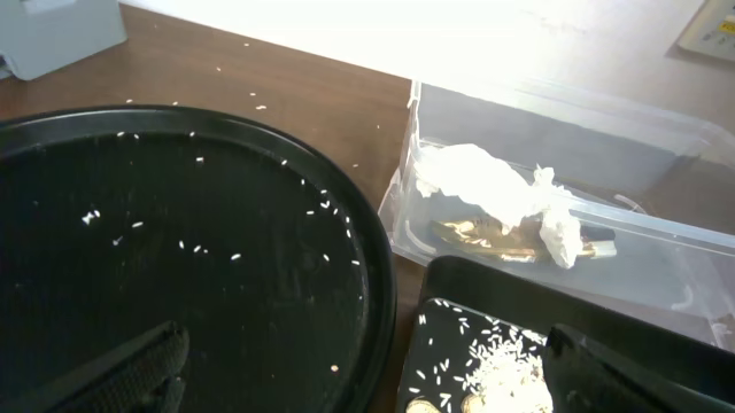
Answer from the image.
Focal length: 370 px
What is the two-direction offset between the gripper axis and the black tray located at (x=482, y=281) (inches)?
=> 3.4 inches to the right / 3.6 inches down.
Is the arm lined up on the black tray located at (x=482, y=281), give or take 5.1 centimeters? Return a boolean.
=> False
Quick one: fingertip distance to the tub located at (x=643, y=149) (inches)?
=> Roughly 17.4 inches.
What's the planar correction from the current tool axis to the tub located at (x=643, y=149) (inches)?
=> 11.9 inches to the right / 1.6 inches down.
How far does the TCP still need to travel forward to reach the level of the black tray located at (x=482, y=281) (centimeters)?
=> Roughly 15.3 centimeters.
